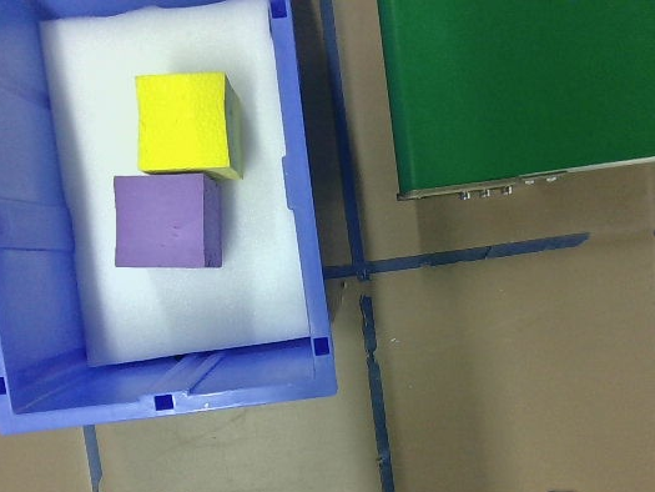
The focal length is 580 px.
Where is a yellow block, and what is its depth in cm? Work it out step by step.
Position in the image: (180, 123)
Endpoints: (186, 73), (189, 172)
Span in pixels = √((189 - 186)² + (172 - 73)²) = 99 px
True span ≈ 6.3 cm
Depth = focal length · true span / span in pixels = 580 · 6.3 / 99 = 36.9 cm
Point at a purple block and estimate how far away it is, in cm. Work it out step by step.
Position in the image: (167, 220)
Endpoints: (116, 221), (221, 221)
Span in pixels = 221 - 116 = 105 px
True span ≈ 7.3 cm
Depth = focal length · true span / span in pixels = 580 · 7.3 / 105 = 40.3 cm
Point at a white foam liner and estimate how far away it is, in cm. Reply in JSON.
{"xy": [253, 189], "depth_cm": 43.5}
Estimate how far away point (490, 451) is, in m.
0.478
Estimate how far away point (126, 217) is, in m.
0.373
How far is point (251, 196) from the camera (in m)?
0.435
